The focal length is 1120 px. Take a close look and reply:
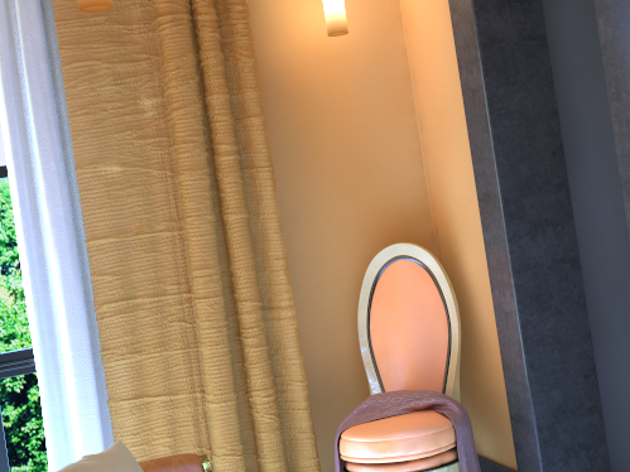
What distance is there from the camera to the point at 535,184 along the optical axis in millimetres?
4133

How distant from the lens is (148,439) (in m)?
4.43

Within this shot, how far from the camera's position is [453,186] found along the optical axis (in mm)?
4605

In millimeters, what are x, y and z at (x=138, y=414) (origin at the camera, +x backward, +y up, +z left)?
(-4409, -683, 672)

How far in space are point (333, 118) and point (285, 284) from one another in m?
0.77

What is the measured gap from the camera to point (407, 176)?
4855mm

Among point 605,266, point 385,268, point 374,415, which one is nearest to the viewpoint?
point 605,266

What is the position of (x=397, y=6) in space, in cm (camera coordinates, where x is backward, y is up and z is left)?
(-486, 100, -36)

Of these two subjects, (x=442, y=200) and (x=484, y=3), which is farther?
(x=442, y=200)

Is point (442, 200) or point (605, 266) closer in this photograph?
point (605, 266)

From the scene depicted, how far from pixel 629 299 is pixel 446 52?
1.27 m

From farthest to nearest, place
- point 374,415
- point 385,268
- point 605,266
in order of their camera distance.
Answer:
1. point 385,268
2. point 374,415
3. point 605,266

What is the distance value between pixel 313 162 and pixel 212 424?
45.6 inches

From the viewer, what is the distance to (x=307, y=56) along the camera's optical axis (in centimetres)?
475

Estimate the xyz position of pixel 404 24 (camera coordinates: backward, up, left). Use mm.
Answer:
(-4858, 926, -392)

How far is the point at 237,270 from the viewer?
4.44 m

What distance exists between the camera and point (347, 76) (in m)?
4.79

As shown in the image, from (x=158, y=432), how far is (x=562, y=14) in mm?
2212

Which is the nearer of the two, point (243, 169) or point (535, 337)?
point (535, 337)

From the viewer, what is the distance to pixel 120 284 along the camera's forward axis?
4387 mm

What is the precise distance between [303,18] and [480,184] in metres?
1.11

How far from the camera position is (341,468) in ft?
14.7

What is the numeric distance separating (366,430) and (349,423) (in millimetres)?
158
